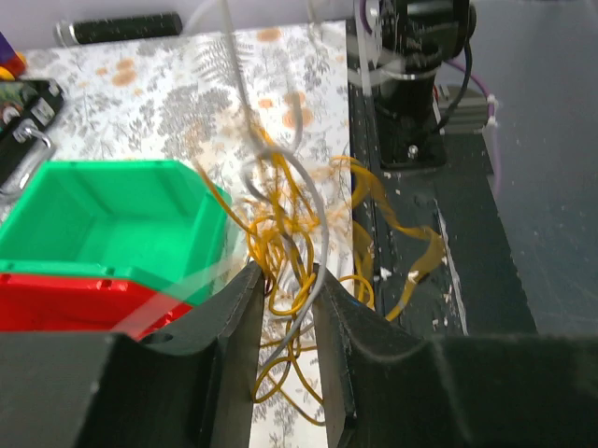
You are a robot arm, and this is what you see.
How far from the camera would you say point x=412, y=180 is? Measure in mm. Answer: 389 mm
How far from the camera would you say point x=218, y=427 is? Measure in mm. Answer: 64 mm
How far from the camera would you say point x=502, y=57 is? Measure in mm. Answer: 485 mm
